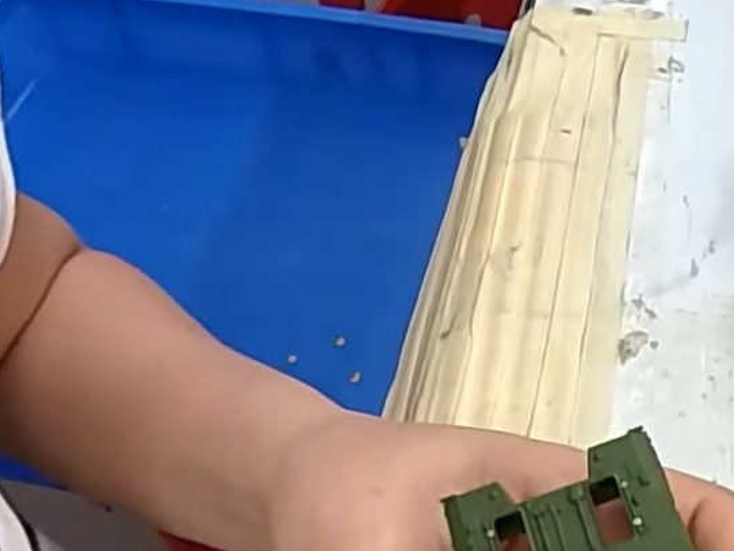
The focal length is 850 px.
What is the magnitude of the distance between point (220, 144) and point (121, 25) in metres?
0.125

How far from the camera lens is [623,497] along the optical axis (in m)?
0.163

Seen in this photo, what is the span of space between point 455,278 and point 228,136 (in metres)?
0.425

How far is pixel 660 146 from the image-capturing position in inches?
13.55

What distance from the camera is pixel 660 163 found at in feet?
1.110

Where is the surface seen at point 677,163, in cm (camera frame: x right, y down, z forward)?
(13.1, -4.8, 33.8)

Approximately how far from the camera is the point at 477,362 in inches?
11.75

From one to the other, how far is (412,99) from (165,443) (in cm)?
44.8

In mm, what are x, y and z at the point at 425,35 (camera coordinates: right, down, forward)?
(48, -181, 642)

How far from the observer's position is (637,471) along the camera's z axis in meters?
0.163

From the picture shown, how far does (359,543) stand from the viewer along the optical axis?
0.623 feet

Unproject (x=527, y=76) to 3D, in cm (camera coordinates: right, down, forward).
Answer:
(7.3, -9.1, 37.6)

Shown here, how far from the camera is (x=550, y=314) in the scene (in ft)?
0.976

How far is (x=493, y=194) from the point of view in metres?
0.339

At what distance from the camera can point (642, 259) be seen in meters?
0.314
